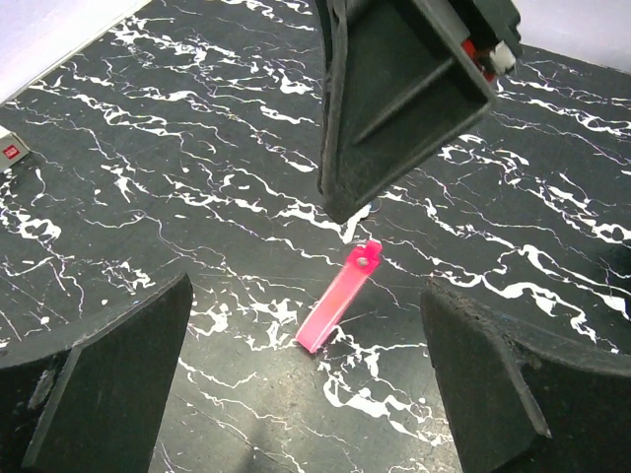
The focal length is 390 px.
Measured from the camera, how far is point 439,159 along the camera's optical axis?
417mm

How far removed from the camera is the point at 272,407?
288 millimetres

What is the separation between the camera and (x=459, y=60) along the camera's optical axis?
136 millimetres

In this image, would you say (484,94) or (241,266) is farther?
(241,266)

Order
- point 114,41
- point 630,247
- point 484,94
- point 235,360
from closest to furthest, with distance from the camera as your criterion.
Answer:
point 484,94 < point 235,360 < point 630,247 < point 114,41

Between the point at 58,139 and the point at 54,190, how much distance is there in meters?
0.076

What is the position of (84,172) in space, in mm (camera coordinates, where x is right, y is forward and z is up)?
(-237, 405, 70)

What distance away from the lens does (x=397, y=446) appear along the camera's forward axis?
275mm

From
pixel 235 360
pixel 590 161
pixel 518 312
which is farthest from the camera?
pixel 590 161

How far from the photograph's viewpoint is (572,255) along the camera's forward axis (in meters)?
0.357

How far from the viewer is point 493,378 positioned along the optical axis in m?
0.091

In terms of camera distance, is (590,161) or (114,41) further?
(114,41)

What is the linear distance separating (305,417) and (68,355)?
238mm

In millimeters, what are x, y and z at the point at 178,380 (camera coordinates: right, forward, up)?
(-100, 297, -109)

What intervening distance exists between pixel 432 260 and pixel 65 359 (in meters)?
0.320

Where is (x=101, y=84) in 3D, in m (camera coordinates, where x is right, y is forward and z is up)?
(-0.260, 0.480, 0.194)

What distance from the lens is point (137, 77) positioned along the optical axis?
0.486 meters

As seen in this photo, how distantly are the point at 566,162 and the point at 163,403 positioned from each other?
461 millimetres

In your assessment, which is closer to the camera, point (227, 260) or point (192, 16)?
point (227, 260)

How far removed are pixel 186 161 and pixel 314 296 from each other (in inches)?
8.07

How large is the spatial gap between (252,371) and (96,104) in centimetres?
37.5

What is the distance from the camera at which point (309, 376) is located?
299mm

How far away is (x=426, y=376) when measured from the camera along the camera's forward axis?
300 millimetres
